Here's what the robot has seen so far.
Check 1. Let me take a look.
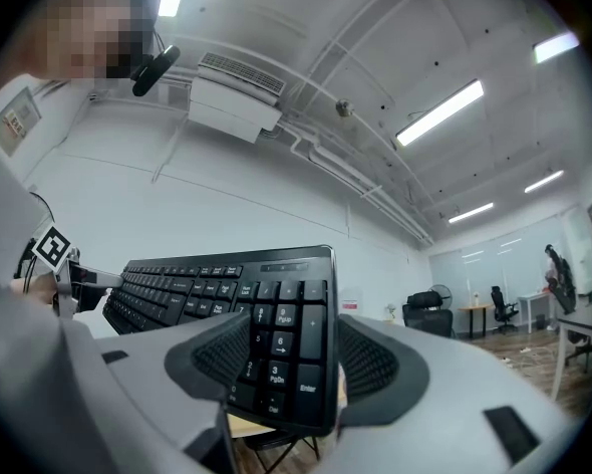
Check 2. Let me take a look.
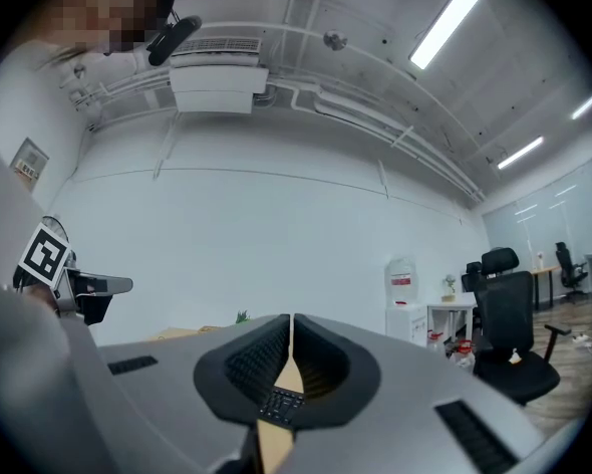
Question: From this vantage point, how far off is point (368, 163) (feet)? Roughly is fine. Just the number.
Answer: 6

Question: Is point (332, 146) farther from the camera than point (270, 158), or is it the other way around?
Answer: point (332, 146)

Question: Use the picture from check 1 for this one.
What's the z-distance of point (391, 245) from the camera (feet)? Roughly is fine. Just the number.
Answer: 10

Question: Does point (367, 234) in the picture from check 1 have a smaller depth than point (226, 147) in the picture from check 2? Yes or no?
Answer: No.

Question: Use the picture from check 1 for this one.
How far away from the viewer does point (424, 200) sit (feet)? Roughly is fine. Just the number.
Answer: 11

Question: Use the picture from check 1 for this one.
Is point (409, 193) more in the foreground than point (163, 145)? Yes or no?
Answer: No.

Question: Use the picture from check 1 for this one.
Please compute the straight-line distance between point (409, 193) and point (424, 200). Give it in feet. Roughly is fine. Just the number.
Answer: 2

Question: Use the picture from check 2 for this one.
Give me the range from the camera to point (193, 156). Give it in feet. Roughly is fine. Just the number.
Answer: 4

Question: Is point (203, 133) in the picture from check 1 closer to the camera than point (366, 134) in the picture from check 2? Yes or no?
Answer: Yes.

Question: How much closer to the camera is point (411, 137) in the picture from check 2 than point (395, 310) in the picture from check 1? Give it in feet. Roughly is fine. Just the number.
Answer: 3

